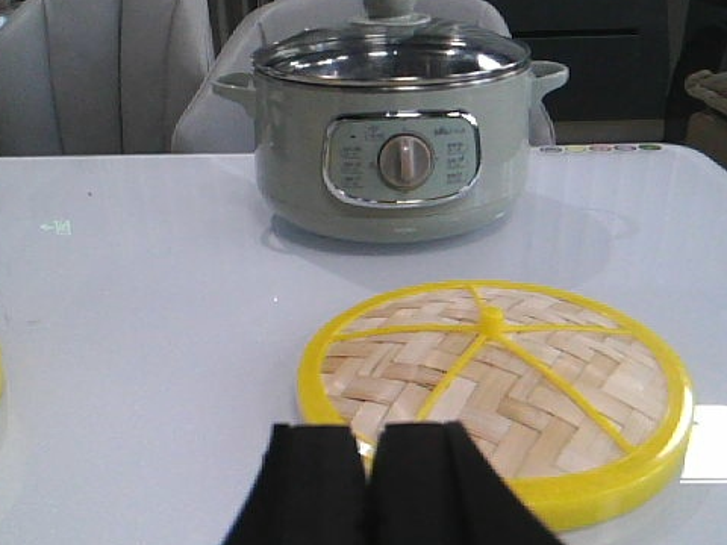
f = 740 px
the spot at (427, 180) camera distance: 0.567 m
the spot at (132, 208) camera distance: 0.728 m
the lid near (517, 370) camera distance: 0.395 m
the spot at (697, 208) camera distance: 0.699 m
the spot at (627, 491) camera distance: 0.344 m
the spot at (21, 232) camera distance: 0.677 m
